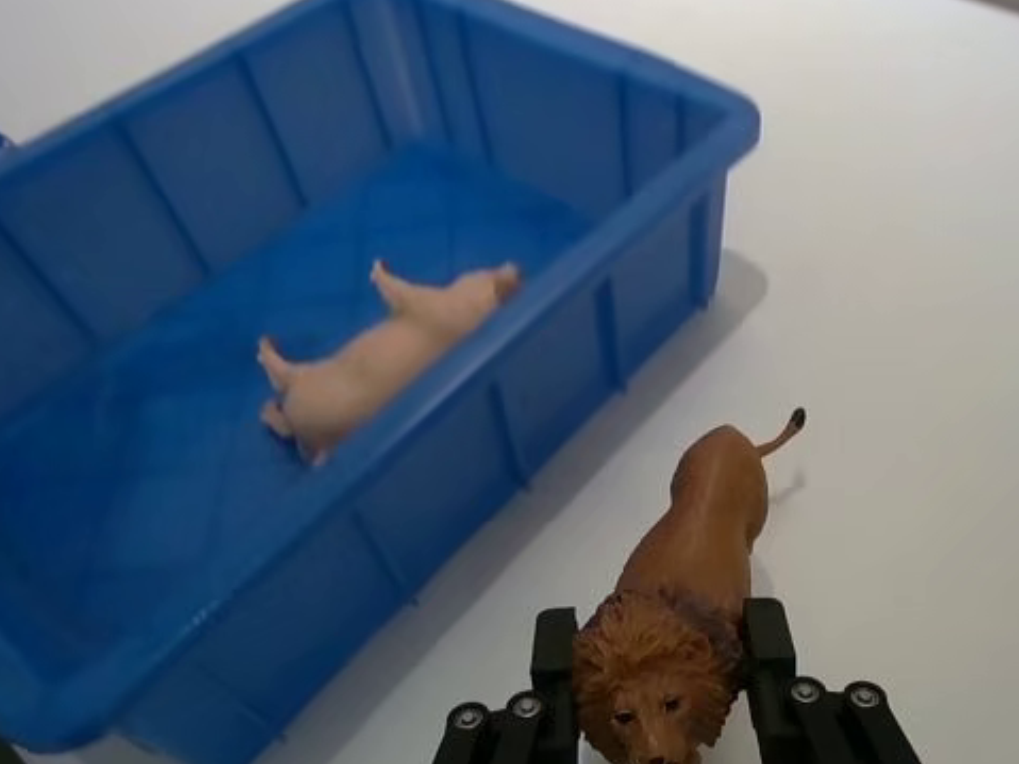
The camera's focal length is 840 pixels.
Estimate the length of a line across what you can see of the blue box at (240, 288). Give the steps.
Physical span ≈ 18.0 cm
Edge pixels: (71, 121), (478, 524)
Span in the image = √((478 - 71)² + (524 - 121)²) = 573 px
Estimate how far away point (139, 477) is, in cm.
26.5
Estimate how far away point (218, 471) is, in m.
0.266
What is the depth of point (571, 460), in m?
0.265
